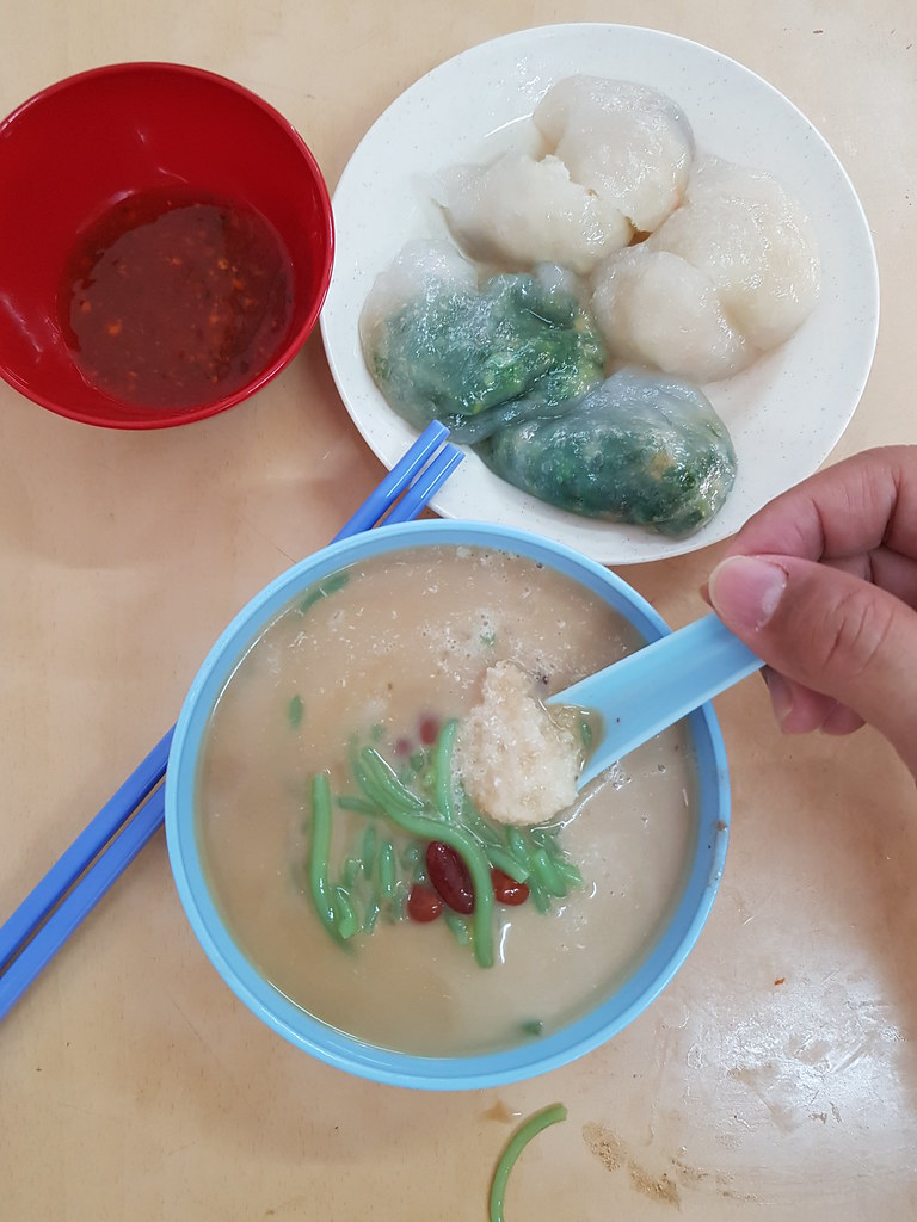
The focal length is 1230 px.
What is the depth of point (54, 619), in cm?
36.6
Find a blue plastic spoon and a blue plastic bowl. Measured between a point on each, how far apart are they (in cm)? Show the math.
Blue plastic spoon: pixel (658, 685), depth ≈ 31.0 cm
Blue plastic bowl: pixel (337, 1038), depth ≈ 31.1 cm
Offset across the image ≈ 12.1 cm
Depth offset = 31.1 - 31.0 = 0.1 cm
Distance = √(offset across the image² + depth offset²) = √(12.1² + 0.1²) = 12.1 cm
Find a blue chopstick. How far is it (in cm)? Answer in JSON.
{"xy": [395, 481], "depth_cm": 35.4}
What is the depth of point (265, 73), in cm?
39.3
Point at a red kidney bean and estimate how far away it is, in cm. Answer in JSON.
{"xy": [450, 877], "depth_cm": 31.2}
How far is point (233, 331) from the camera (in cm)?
35.9
